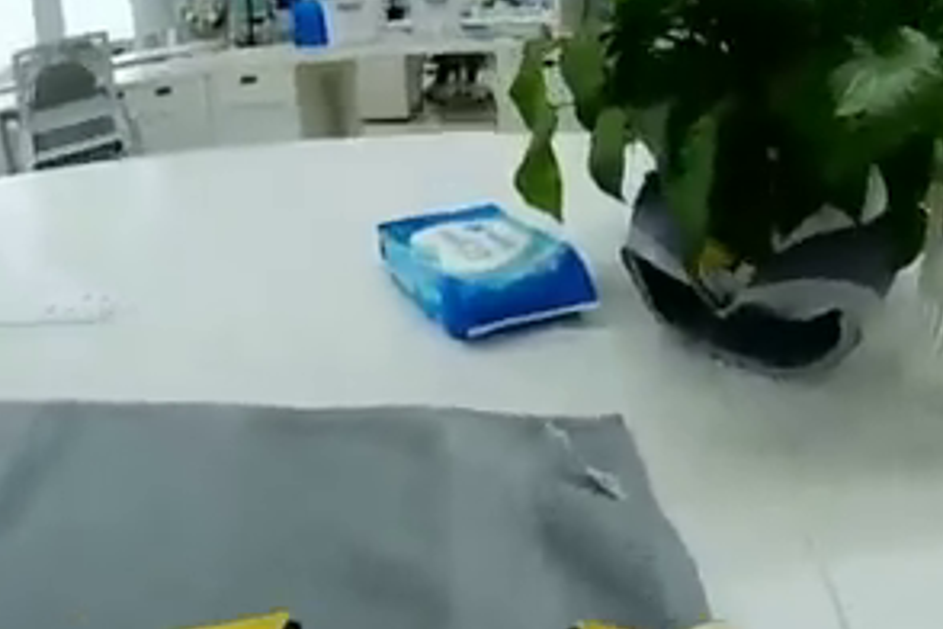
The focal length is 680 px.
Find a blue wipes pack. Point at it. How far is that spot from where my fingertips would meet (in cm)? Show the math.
Where the fingertips would meet: pixel (476, 586), depth ≈ 12.8 cm
Blue wipes pack: pixel (482, 264), depth ≈ 44.9 cm
Ahead = object depth - fingertip depth = 44.9 - 12.8 = 32.1 cm
Right of the fingertips ≈ 3.0 cm
Down from the fingertips ≈ -8.6 cm
Straight-line distance = √(ahead² + right² + down²) = √(32.1² + 3.0² + (-8.6)²) = 33.4 cm
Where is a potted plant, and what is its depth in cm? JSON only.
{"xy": [777, 68], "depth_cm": 27.8}
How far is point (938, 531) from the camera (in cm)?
23.4
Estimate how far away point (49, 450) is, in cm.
34.6
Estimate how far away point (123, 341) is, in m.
0.465
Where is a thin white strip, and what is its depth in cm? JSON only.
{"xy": [8, 312], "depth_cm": 52.8}
